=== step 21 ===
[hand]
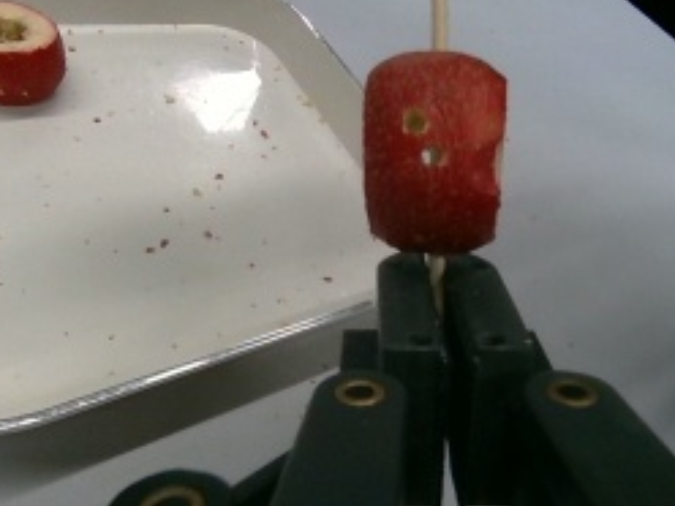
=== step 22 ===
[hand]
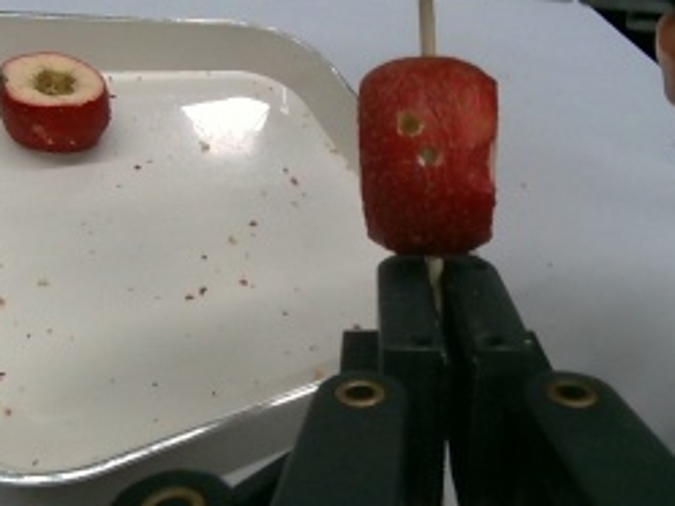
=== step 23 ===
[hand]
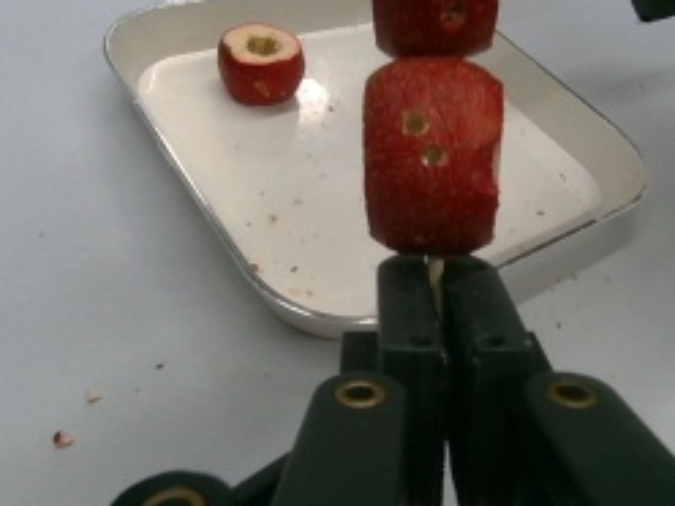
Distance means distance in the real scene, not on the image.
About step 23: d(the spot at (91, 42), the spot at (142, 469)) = 16.7 centimetres
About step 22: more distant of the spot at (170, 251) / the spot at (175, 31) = the spot at (175, 31)
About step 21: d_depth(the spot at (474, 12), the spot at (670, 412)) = 15.0 centimetres
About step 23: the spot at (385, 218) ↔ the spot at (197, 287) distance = 8.6 centimetres
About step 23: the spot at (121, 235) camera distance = 16.9 centimetres
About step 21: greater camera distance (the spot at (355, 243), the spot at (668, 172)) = the spot at (668, 172)
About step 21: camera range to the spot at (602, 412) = 6.3 centimetres
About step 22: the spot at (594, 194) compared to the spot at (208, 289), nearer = the spot at (208, 289)
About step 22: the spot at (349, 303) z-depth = 17.8 centimetres
